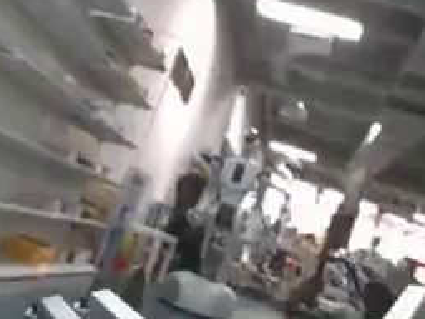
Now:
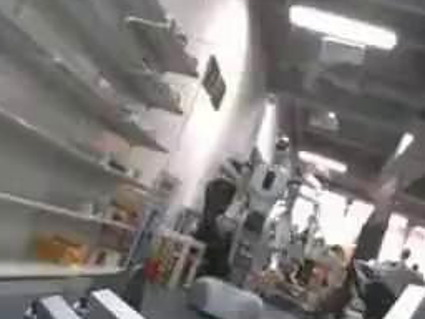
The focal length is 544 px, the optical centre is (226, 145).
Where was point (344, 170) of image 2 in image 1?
[314, 159]
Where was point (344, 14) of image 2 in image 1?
[311, 5]
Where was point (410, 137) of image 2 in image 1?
[379, 126]
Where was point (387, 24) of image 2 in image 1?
[353, 14]
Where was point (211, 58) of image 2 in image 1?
[179, 52]
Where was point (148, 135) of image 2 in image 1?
[116, 131]
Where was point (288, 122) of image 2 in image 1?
[257, 113]
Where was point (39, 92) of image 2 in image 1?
[0, 90]
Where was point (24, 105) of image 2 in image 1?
out of view
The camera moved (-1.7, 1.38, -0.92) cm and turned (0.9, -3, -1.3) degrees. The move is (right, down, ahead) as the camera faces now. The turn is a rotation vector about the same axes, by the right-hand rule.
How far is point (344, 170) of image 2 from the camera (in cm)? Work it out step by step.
Match in image 1: (314, 159)
Lens distortion: small
Corrected for the turn = (314, 159) rotated by (-0.9, 3, 1.3) degrees = (343, 170)
Disparity in x = 343 − 344 = -1 px, too small to triangulate
Depth ≈ 845.0 cm
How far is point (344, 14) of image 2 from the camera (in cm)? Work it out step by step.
Match in image 1: (311, 5)
Lens distortion: small
Corrected for the turn = (311, 5) rotated by (-0.9, 3, 1.3) degrees = (343, 15)
Disparity in x = 343 − 344 = -1 px, too small to triangulate
Depth ≈ 649.0 cm
